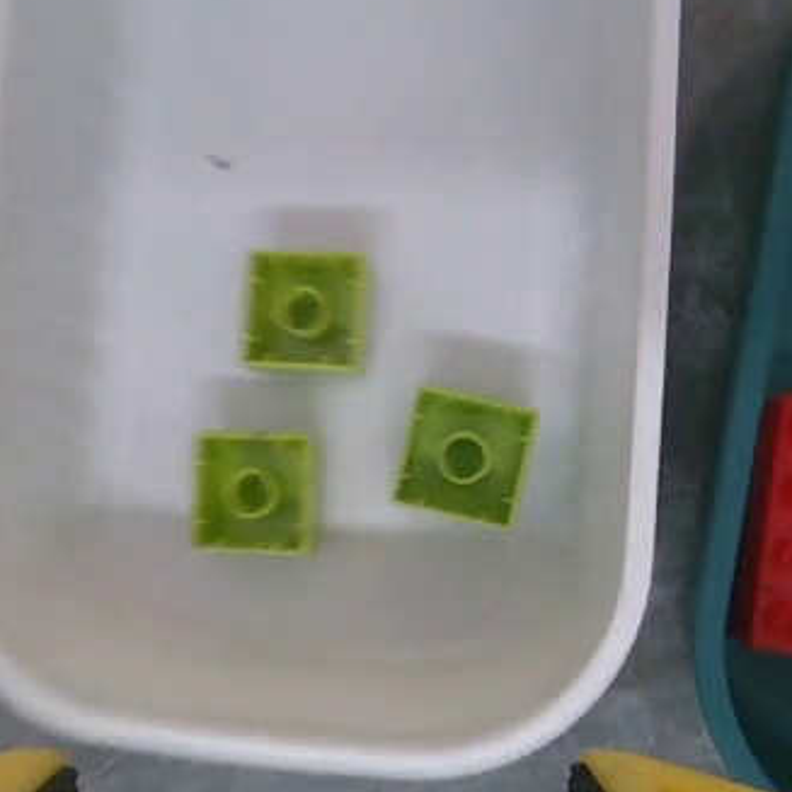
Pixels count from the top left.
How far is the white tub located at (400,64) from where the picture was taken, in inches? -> 10.9 inches from the camera.
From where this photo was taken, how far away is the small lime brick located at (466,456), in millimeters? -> Roughly 246 millimeters from the viewpoint.
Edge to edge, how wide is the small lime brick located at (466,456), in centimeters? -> 3.0 centimeters or so.
